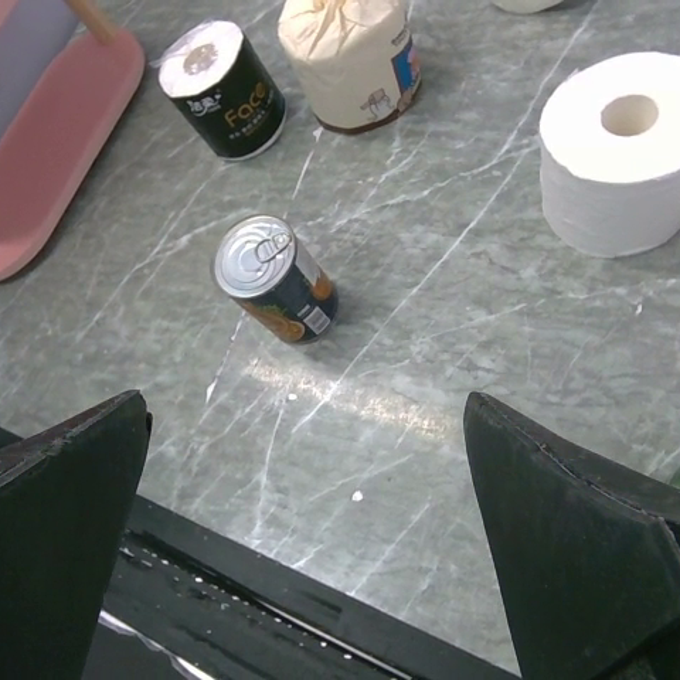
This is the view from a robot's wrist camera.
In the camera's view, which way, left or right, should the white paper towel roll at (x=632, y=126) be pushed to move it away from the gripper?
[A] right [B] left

[A] right

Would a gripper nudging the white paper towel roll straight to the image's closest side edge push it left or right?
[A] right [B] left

[A] right

